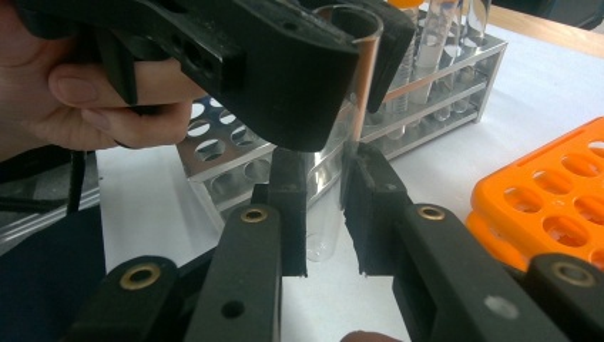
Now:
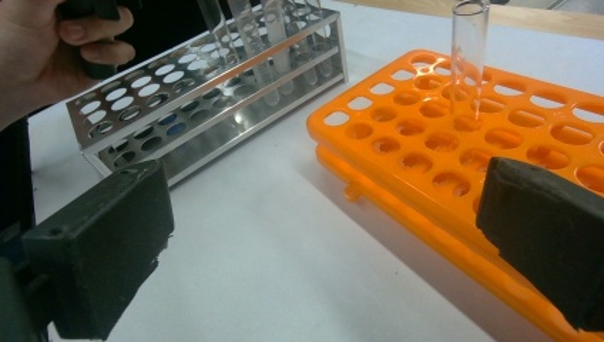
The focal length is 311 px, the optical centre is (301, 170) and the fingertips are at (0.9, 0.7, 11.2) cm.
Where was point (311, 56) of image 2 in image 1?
[453, 90]
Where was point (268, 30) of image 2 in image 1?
[420, 55]
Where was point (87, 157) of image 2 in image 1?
[191, 185]
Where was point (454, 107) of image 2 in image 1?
out of view
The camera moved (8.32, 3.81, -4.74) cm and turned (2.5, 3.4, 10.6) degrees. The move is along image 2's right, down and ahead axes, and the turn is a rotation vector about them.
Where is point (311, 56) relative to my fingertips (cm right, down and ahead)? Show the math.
Same point in image 1: (453, 90)
Lens distortion: small
Without the rotation = (453, 90) rotated by (-2.5, -3.4, -10.6) degrees = (414, 82)
Disparity in x = 414 − 311 = 103 px
Pixels from centre = 414 − 301 = 113 px
Depth = (focal length × move right − pixels from centre × move ahead) ÷ disparity = (311 × 8.32 − 113 × (-4.74)) ÷ 103 = (2587.52 − (-535.62)) ÷ 103 = 3123.14 ÷ 103 = 30.3 cm
Right of the camera ≈ 0.9 cm
Down from the camera ≈ -11.3 cm
From the fingertips = (right, down, depth) − fingertips = (0.9, -11.3, 30.3) − (0.9, 0.7, 11.2) = (0.0, -12.0, 19.1) cm
Would closing now pinch that exact spot? no
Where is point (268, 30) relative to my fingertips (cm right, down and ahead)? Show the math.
Same point in image 1: (420, 55)
Lens distortion: small
Without the rotation = (420, 55) rotated by (-2.5, -3.4, -10.6) degrees = (377, 55)
Disparity in x = 377 − 268 = 109 px
Pixels from centre = 377 − 301 = 76 px
Depth = (focal length × move right − pixels from centre × move ahead) ÷ disparity = (311 × 8.32 − 76 × (-4.74)) ÷ 109 = (2587.52 − (-360.24)) ÷ 109 = 2947.76 ÷ 109 = 27.0 cm
Right of the camera = (x − centre x) × depth ÷ focal length = (268 − 301) × 27.0 ÷ 311 = -2.9 cm
Down from the camera = (y − centre y) × depth ÷ focal length = (30 − 170) × 27.0 ÷ 311 = -12.2 cm
From the fingertips = (right, down, depth) − fingertips = (-2.9, -12.2, 27.0) − (0.9, 0.7, 11.2) = (-3.8, -12.9, 15.8) cm
Would closing now pinch that exact spot? no
